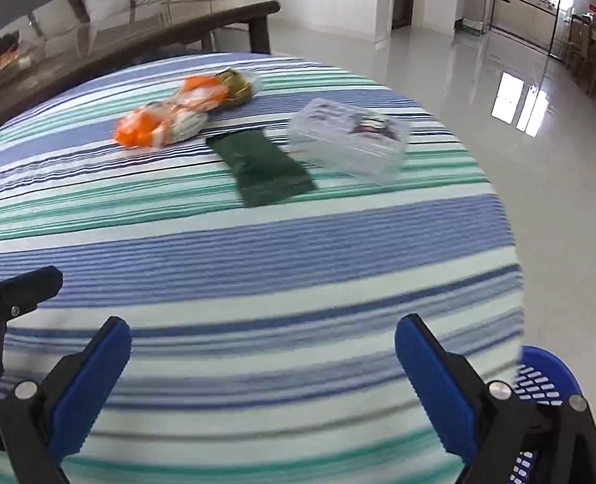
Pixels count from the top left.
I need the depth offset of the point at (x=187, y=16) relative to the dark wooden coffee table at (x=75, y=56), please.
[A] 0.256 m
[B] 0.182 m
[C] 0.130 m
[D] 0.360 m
C
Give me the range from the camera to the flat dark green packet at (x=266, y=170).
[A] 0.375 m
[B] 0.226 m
B
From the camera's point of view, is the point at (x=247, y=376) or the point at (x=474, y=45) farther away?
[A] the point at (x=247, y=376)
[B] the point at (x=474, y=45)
B
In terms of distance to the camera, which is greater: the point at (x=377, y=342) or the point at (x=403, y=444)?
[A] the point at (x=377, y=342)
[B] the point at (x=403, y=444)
A
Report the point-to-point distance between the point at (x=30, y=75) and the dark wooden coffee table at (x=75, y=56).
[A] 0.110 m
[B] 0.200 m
A
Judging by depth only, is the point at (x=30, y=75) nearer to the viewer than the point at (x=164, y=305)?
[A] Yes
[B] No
B
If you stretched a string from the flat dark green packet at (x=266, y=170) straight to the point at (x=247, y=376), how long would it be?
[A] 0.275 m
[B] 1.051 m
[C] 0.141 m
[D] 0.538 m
C
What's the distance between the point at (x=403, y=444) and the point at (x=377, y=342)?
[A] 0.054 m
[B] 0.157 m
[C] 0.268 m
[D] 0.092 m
A
